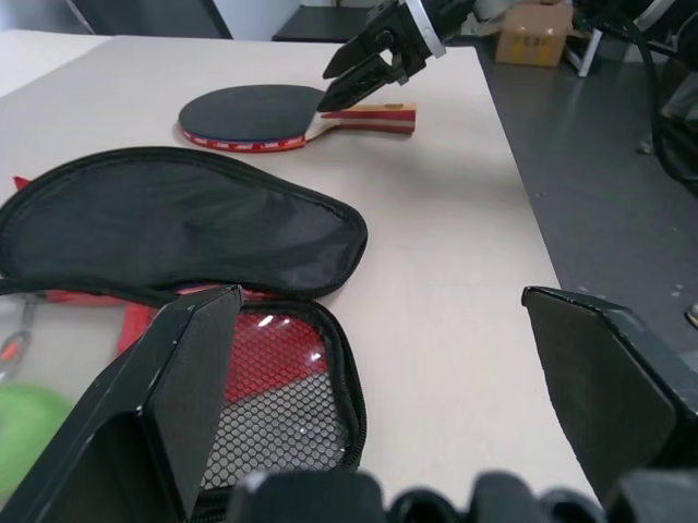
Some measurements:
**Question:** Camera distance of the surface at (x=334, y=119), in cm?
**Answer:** 43.7 cm

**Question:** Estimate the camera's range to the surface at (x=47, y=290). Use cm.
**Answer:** 25.4 cm

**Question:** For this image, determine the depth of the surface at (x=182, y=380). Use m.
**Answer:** 0.068 m

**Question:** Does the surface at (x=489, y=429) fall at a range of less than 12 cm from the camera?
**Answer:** no

